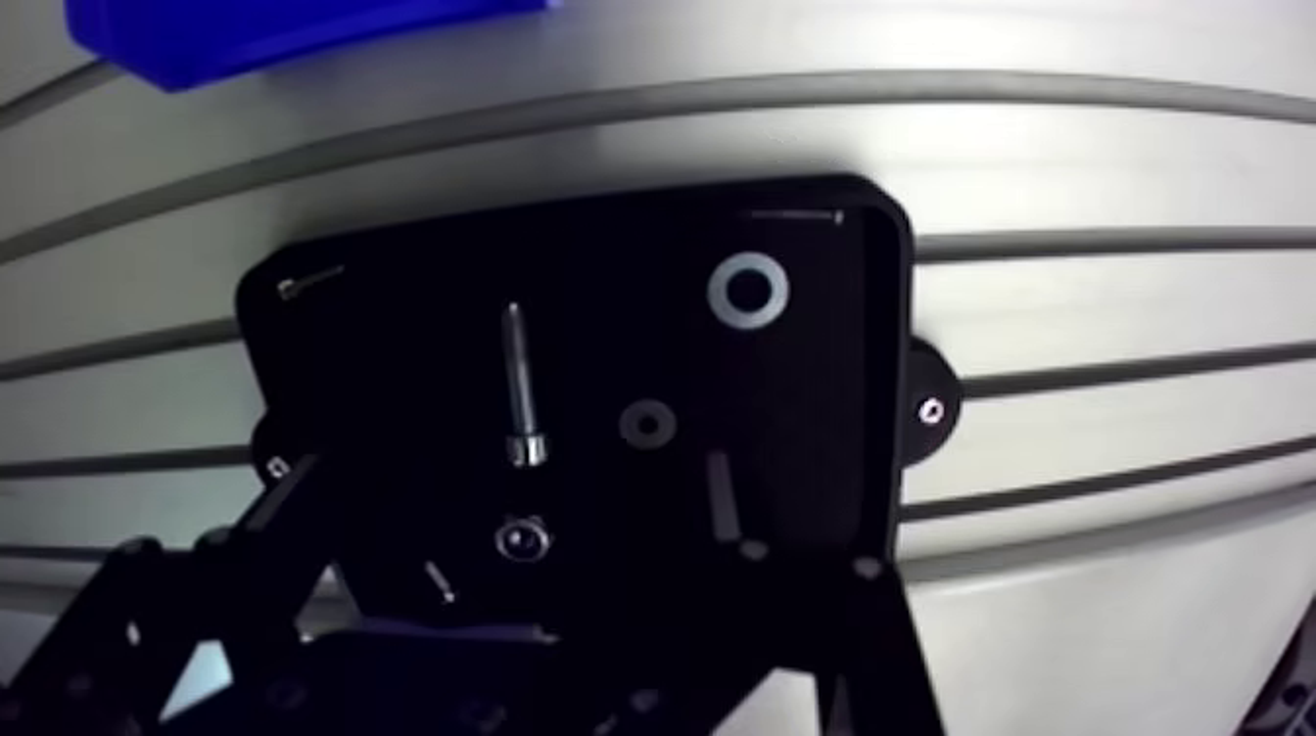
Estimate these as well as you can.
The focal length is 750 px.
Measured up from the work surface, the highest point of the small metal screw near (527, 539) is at 1.7 centimeters.
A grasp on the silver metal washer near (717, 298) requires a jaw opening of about 2.3 centimeters.
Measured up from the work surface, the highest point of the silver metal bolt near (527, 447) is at 1.9 centimeters.
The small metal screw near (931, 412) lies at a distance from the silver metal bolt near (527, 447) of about 12.7 centimeters.
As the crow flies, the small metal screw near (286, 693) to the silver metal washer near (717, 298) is 16.1 centimeters.
